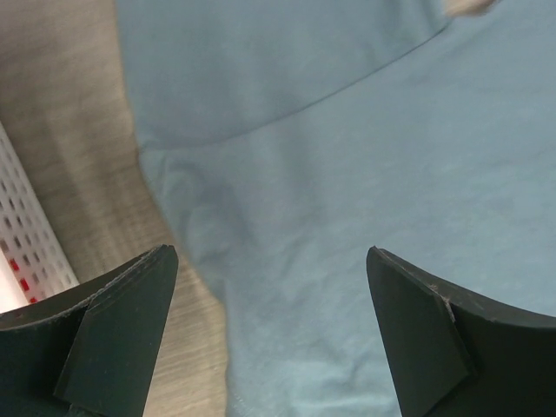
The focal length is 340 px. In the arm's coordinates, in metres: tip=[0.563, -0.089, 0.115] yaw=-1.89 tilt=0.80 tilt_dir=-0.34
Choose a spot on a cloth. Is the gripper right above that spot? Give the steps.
Cloth: at (311, 132)
Where the gripper would land: (269, 226)
Error right in the picture ≈ 0.029 m
Error up in the picture ≈ 0.065 m
Picture right, in the arm's axes = (cos(yaw), sin(yaw)) = (cos(-1.89), sin(-1.89)) = (-0.314, -0.949)
Picture up, in the arm's axes = (-sin(yaw), cos(yaw)) = (0.949, -0.314)
Move = error right × picture right + error up × picture up = 0.029 × (-0.314, -0.949) + 0.065 × (0.949, -0.314) = (0.053, -0.048) m
Goal = tip + move = (0.563, -0.089) + (0.053, -0.048) = (0.616, -0.137) m
Length of the move = √(0.053² + (-0.048)²) = 0.072 m
Lined up (within 0.02 m)? 0.072 ≥ 0.02, so no
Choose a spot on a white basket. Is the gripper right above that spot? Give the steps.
White basket: at (36, 269)
Where the gripper would land: (269, 226)
Error right in the picture ≈ -0.130 m
Error up in the picture ≈ -0.018 m
Picture right, in the arm's axes = (cos(yaw), sin(yaw)) = (cos(-1.89), sin(-1.89)) = (-0.314, -0.949)
Picture up, in the arm's axes = (-sin(yaw), cos(yaw)) = (0.949, -0.314)
Move = error right × picture right + error up × picture up = -0.130 × (-0.314, -0.949) + (-0.018) × (0.949, -0.314) = (0.024, 0.129) m
Goal = tip + move = (0.563, -0.089) + (0.024, 0.129) = (0.587, 0.040) m
Length of the move = √(0.024² + 0.129²) = 0.131 m
Lined up (within 0.02 m)? 0.131 ≥ 0.02, so no
